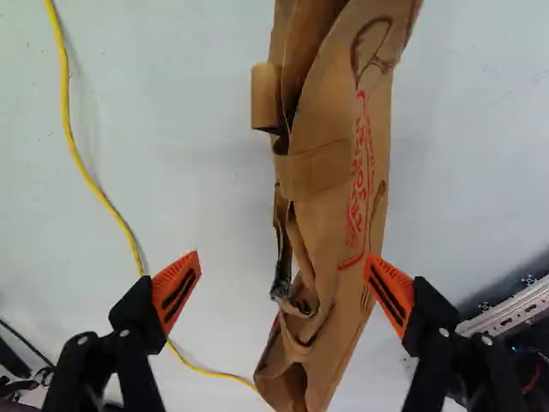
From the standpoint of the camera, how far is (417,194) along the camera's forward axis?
0.365 m

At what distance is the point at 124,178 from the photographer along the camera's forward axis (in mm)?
401

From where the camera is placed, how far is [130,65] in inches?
12.48

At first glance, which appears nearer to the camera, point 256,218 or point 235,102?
point 235,102

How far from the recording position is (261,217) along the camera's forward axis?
0.409 meters

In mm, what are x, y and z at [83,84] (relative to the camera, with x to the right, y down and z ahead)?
(-335, -218, 334)

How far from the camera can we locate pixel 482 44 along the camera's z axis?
26.8cm

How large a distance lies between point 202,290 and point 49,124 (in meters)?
0.451

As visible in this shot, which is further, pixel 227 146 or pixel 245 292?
pixel 245 292

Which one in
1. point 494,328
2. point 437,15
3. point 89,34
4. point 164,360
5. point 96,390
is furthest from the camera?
point 164,360

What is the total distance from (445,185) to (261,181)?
325mm

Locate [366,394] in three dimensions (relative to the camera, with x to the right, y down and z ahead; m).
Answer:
(0.272, 0.581, 0.647)

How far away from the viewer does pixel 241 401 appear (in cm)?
73.3

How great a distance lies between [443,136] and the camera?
32.2 centimetres

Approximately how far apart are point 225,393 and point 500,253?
3.001 ft

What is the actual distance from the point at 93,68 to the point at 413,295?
1.712 ft

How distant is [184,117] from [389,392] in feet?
3.050

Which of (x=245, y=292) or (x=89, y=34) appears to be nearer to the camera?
(x=89, y=34)

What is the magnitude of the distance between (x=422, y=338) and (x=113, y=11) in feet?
1.710

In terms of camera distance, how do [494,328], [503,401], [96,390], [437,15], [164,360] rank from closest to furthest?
[503,401], [96,390], [437,15], [494,328], [164,360]

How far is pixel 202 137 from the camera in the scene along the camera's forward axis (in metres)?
0.355

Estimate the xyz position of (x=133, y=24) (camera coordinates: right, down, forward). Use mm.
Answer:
(-221, -281, 293)

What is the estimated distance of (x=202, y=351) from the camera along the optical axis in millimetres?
623
